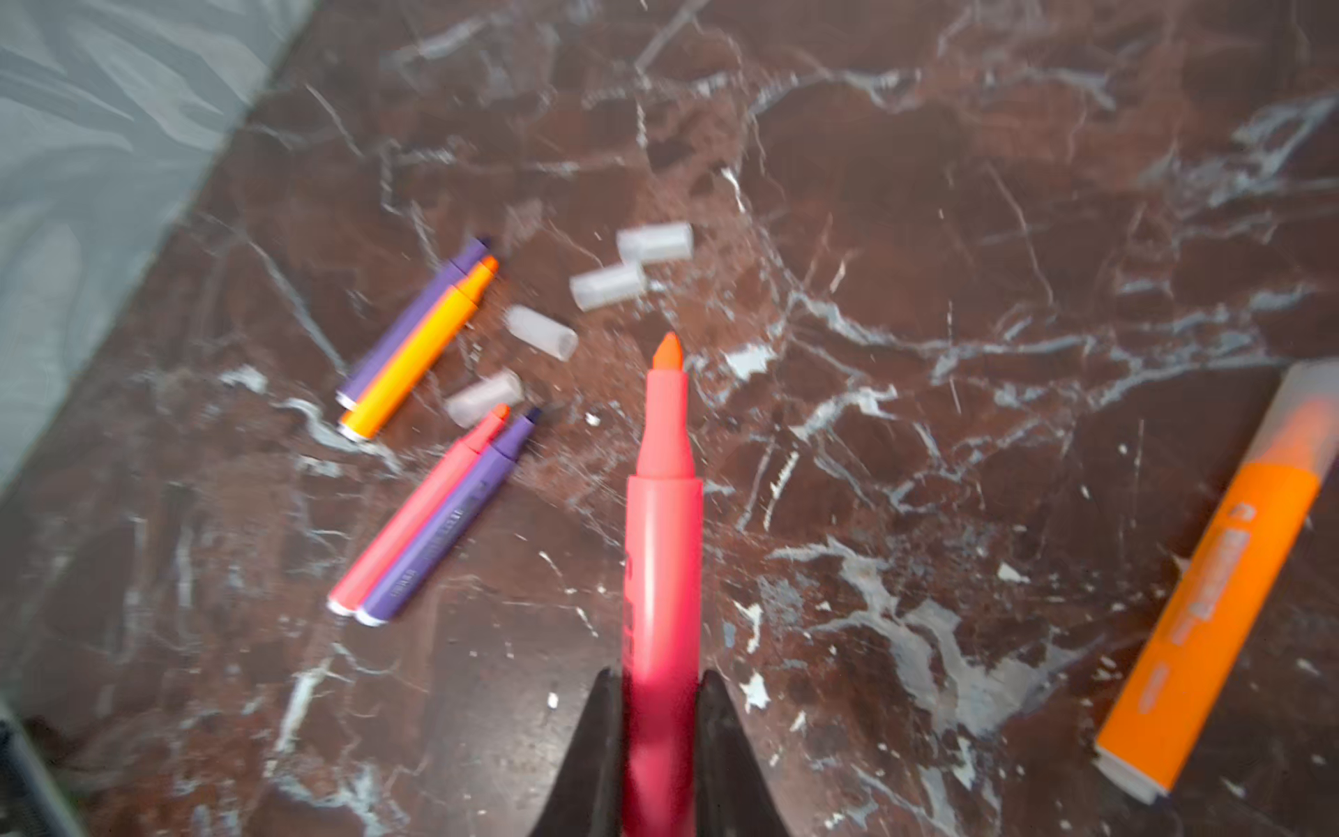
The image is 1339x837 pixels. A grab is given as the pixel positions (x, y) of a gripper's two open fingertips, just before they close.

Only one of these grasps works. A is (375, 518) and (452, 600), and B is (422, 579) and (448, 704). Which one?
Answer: A

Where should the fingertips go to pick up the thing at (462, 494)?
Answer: [[421, 480], [489, 535]]

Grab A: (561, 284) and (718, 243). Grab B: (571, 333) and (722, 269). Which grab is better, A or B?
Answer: A

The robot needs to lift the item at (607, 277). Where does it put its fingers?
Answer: [[632, 226], [640, 316]]

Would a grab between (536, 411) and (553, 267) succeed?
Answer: No

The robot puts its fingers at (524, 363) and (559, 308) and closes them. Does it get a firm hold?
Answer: Yes

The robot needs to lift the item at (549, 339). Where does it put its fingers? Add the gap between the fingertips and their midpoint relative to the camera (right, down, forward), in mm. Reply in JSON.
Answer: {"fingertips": [[492, 317], [606, 356]], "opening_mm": 79, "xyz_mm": [-56, -43, 248]}

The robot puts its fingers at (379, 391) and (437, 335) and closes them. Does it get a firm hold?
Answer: No

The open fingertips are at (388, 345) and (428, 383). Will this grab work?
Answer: Yes

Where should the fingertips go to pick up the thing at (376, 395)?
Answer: [[444, 259], [486, 334]]

